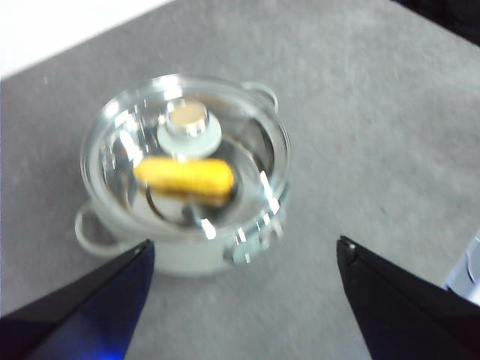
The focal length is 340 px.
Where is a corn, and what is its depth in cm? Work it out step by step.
Position in the image: (207, 178)
Endpoints: (134, 174), (233, 179)
Span in the image = √((233 − 134)² + (179 − 174)²) = 99 px
Actual span ≈ 13.2 cm
Depth = focal length × actual span / span in the image = 340 × 13.2 / 99 = 45.3 cm
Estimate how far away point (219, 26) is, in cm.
75.0
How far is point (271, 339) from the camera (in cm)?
42.9
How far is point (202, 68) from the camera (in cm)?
67.5
